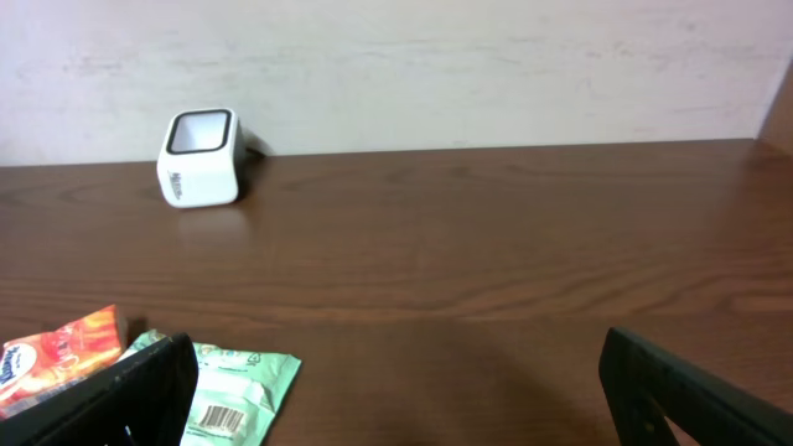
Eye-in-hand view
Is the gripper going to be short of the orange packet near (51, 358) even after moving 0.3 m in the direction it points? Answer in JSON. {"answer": false}
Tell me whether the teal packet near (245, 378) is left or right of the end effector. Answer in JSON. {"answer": "left"}
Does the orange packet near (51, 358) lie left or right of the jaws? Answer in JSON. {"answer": "left"}
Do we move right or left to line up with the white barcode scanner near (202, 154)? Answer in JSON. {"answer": "left"}
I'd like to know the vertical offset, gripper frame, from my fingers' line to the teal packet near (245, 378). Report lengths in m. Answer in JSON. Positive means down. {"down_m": 0.125}
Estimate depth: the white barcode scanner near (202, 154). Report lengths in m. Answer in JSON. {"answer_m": 0.469}
